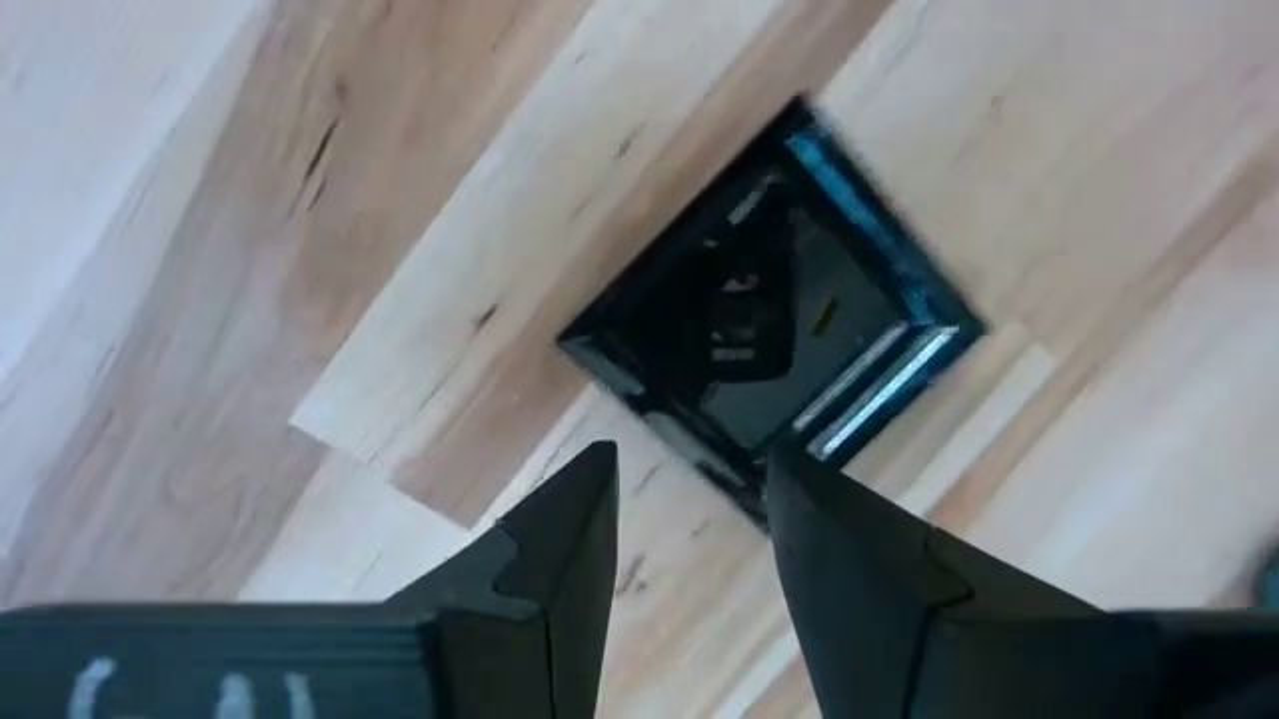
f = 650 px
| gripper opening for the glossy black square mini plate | 6 centimetres |
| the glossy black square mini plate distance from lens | 12 centimetres |
